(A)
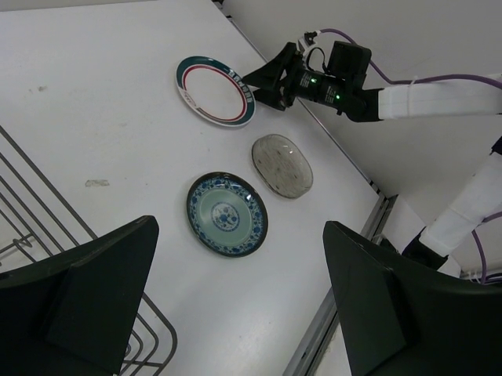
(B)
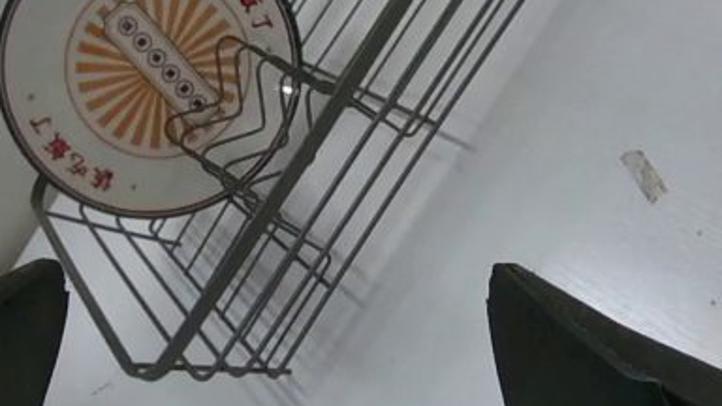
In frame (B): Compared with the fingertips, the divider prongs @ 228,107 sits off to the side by 4.2 cm to the left.
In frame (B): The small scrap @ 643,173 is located 25.7 cm from the end effector's fingertips.
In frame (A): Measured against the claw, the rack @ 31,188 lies left.
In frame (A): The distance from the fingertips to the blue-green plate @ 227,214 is 37.3 cm.
